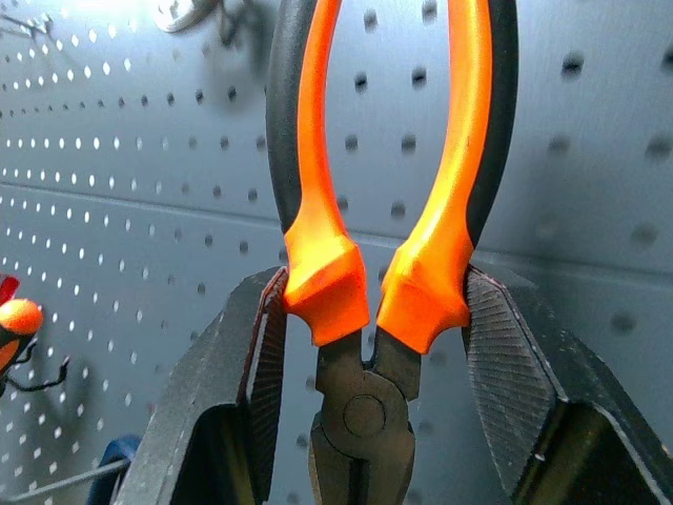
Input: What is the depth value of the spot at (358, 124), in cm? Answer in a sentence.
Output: Relative to the camera, the spot at (358, 124) sits at a depth of 16.2cm.
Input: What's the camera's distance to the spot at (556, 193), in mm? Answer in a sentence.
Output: The camera sees the spot at (556, 193) at a depth of 127mm.
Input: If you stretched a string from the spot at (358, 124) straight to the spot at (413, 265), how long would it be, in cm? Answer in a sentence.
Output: Between the spot at (358, 124) and the spot at (413, 265), the distance is 9.2cm.
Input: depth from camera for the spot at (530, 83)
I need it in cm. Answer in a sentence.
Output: The estimated depth of the spot at (530, 83) from the camera is 13.0cm.
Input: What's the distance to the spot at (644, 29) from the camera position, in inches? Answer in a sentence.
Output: The z-distance from the camera to the spot at (644, 29) is 4.6in.
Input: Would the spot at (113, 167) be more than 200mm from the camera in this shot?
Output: yes
